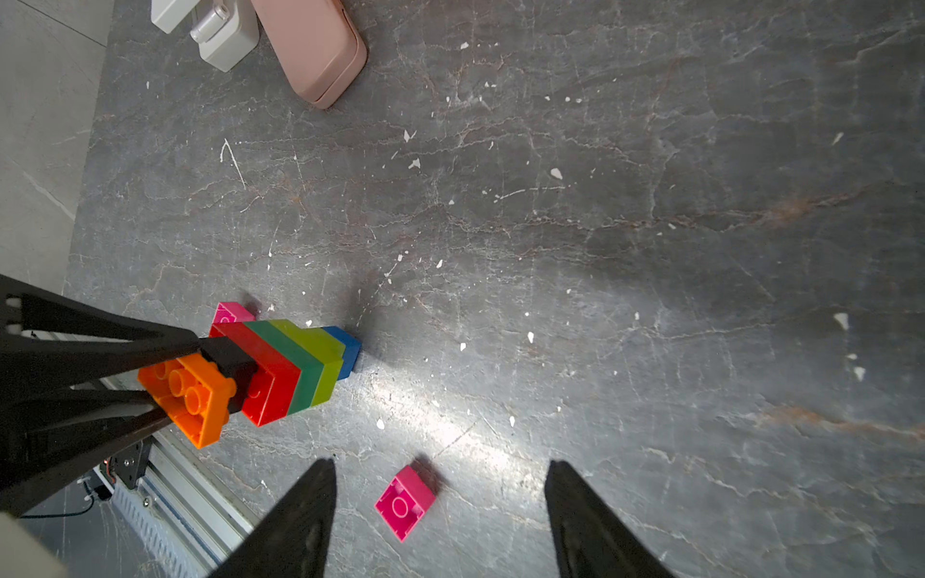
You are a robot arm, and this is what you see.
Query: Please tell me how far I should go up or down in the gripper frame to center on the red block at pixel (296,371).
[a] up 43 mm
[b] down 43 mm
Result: [b] down 43 mm
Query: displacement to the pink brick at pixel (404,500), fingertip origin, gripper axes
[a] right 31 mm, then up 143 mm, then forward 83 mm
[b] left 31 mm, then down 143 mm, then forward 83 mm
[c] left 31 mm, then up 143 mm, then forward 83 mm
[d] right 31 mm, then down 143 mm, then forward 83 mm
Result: [b] left 31 mm, then down 143 mm, then forward 83 mm
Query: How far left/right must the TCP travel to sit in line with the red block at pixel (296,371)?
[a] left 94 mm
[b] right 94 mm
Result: [a] left 94 mm
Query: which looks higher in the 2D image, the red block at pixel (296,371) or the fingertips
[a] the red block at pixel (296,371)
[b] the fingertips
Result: [a] the red block at pixel (296,371)
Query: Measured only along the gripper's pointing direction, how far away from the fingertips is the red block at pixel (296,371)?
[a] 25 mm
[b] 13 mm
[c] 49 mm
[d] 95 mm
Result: [d] 95 mm
